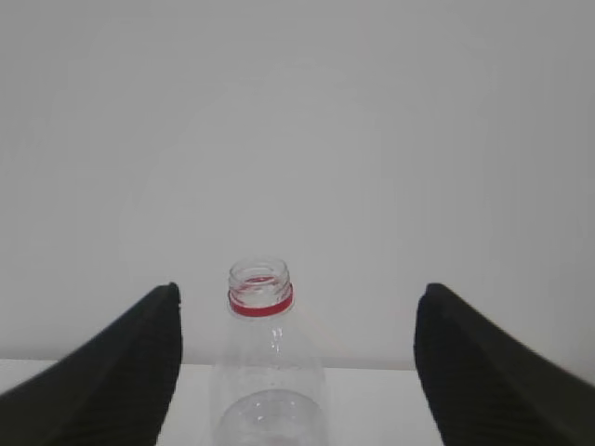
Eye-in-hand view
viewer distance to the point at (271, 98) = 39.9 cm
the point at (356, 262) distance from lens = 45.3 cm
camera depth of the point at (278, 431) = 22.4 cm
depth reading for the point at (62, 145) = 43.2 cm
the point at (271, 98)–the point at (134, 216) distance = 18.4 cm
